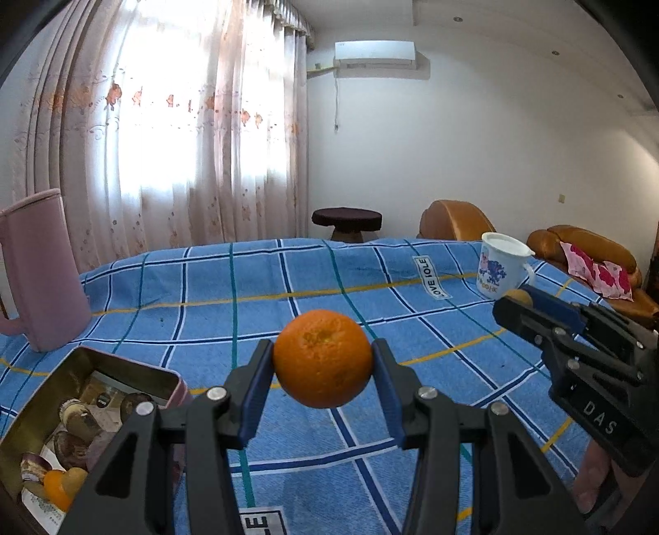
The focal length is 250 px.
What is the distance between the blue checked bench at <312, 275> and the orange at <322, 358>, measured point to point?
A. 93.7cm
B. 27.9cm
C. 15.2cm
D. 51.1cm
B
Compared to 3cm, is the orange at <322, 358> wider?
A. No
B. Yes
B
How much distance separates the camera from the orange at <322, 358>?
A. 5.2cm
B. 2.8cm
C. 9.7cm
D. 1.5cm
C
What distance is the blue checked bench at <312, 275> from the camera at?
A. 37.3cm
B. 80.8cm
A
